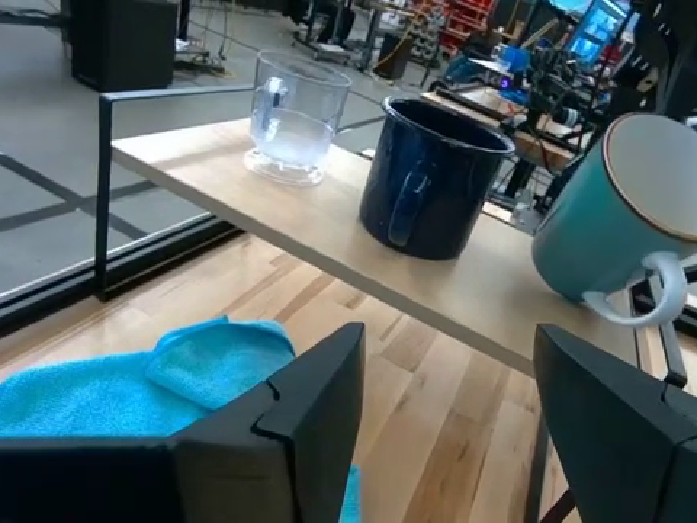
If this photo were flipped left-to-right, would the mug handle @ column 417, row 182 appear to the left or right of the teal mug @ column 646, row 208?
(A) right
(B) left
=> (A)
If the right side of the image is trimmed away right up to the gripper, is the teal mug @ column 646, row 208 removed?
(A) no
(B) yes
=> (B)
